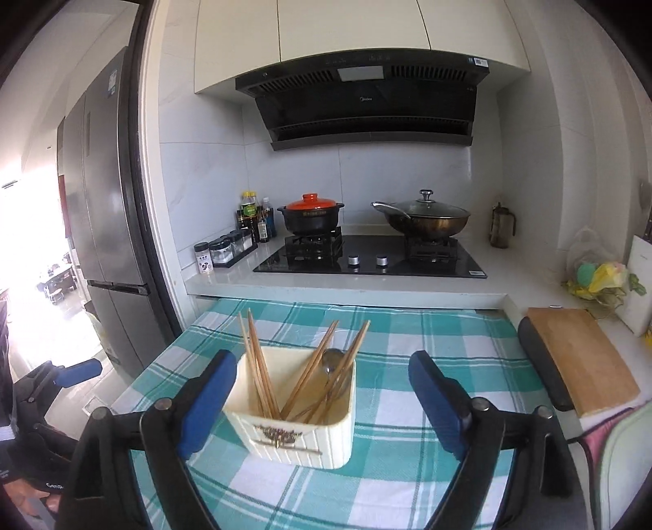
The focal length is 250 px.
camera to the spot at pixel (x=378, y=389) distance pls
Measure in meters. Roughly 0.413 m.
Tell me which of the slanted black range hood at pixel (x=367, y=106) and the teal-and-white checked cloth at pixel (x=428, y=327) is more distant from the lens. The slanted black range hood.
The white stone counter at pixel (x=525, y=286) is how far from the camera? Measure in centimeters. Roughly 55.8 cm.
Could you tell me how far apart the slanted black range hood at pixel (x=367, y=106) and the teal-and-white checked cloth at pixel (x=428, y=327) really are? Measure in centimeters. Roughly 82.8 cm.
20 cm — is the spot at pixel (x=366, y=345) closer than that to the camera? No.
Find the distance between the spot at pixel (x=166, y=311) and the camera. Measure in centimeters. Roughly 80.7 cm.
